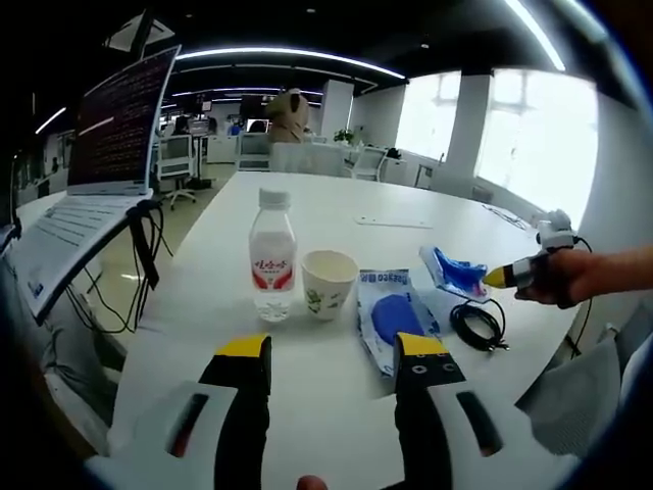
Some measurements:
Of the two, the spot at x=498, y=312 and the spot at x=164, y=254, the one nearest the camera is the spot at x=498, y=312.
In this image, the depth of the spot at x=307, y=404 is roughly 0.2 metres.
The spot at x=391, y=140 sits 4.5 metres from the camera.
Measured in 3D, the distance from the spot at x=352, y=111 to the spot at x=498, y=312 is 7.3 metres.
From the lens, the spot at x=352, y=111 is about 6.1 metres away.
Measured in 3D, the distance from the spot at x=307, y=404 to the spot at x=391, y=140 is 5.3 metres.
